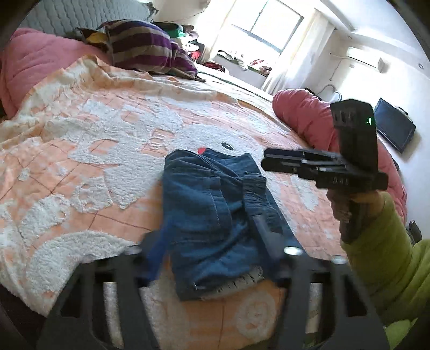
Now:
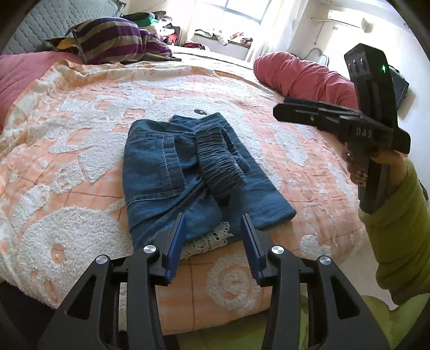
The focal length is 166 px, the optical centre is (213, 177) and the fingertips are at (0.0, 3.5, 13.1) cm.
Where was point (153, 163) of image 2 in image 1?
[201, 204]
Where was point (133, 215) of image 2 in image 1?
[178, 256]
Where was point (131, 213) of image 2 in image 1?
[175, 253]
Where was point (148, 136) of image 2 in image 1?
[193, 171]
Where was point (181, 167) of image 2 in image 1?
[230, 213]
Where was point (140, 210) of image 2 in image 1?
[187, 251]
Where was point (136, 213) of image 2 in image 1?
[182, 254]
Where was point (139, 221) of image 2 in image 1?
[185, 263]
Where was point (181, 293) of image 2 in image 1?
[212, 324]
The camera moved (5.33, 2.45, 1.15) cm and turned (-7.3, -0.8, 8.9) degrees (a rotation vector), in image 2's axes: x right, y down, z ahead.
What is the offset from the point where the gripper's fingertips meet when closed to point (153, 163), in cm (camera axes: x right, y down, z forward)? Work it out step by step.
Match in image 1: (201, 204)
Lens distortion: small
Without the rotation = (201, 204) rotated by (7.3, 0.8, -8.9) degrees = (206, 184)
Disparity in x = 206 - 153 = 53 px
Pixels from centre = 206 - 213 = -7 px
Depth = (focal length · move right - pixels from centre · move ahead) / disparity = (166 · 5.33 - (-7) · 1.15) / 53 = (884.78 - (-8.05)) / 53 = 892.83 / 53 = 16.8 cm
Right of the camera ≈ -6.3 cm
Down from the camera ≈ -1.5 cm
From the fingertips = (right, down, depth) - fingertips = (-6.3, -1.5, 16.8) - (0.0, 3.5, 13.1) = (-6.3, -5.0, 3.7) cm
Between the fingers? no
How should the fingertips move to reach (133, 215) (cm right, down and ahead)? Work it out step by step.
Match in image 1: (178, 256)
Lens distortion: too large to triangulate
Estimated depth ≈ 13.2 cm
Right of the camera ≈ -7.1 cm
Down from the camera ≈ 3.4 cm
From the fingertips = (right, down, depth) - fingertips = (-7.1, 3.4, 13.2) - (0.0, 3.5, 13.1) = (-7.1, -0.1, 0.1) cm
Between the fingers? no
